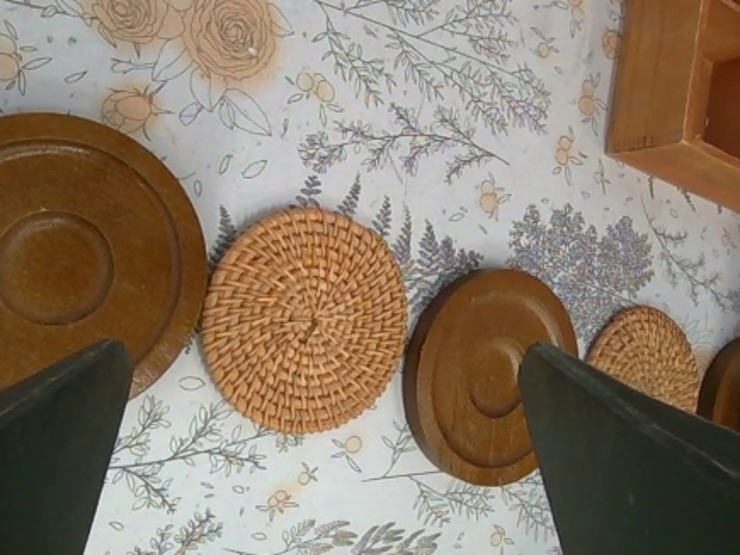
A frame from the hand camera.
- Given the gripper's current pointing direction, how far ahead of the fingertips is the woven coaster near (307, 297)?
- 9.2 cm.
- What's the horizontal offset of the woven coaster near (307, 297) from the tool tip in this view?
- Left 1.0 cm.
